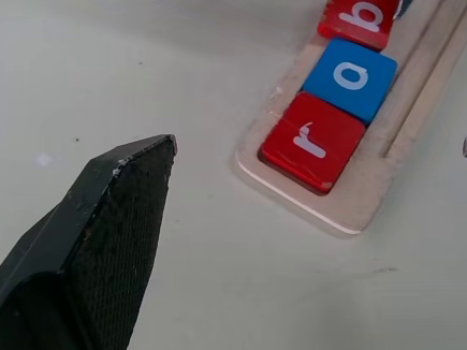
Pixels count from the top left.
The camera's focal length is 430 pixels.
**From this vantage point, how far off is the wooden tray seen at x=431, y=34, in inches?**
It's roughly 7.6 in from the lens.

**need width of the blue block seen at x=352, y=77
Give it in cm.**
Just about 3.1 cm.

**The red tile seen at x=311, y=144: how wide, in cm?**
My estimate is 3.1 cm.

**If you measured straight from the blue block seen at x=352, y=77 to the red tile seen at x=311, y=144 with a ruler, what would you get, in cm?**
Estimated: 3.5 cm.

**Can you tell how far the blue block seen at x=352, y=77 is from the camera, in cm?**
Approximately 17.7 cm.

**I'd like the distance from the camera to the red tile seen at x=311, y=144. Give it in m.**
Around 0.165 m.

